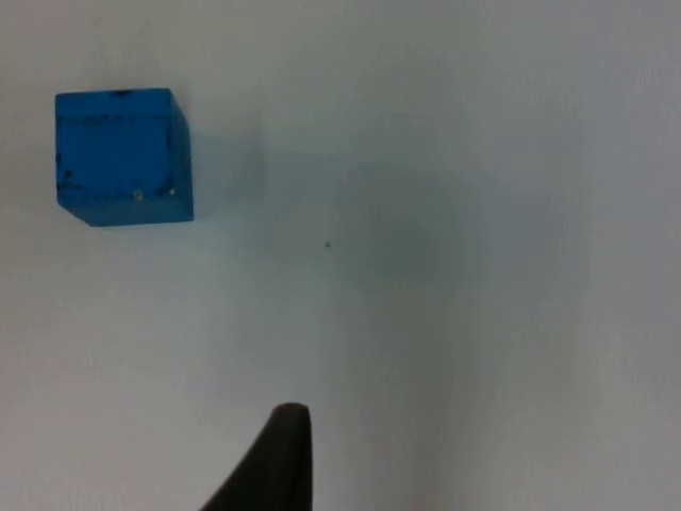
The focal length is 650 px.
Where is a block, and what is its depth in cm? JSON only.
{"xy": [122, 157], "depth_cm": 28.4}
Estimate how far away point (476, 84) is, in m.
0.350
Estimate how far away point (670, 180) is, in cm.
34.9
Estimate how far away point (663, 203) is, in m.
0.347
